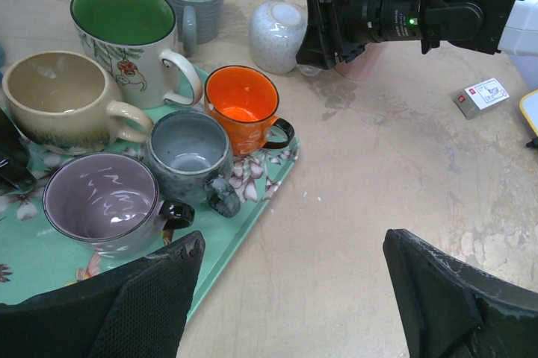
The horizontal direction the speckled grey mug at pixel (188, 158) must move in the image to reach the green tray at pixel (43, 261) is left.
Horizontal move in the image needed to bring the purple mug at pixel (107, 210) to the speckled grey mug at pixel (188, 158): right.
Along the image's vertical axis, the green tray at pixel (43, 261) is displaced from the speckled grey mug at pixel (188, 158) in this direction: down.
